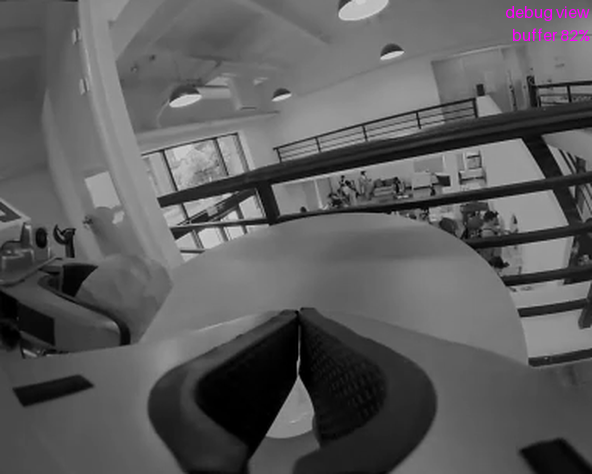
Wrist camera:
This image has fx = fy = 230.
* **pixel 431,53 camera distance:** 4.1 m
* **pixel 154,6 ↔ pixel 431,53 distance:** 6.1 m
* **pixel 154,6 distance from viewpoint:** 0.9 m
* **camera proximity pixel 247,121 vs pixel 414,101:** pixel 414,101
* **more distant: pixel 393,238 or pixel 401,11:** pixel 401,11
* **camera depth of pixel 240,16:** 2.9 m
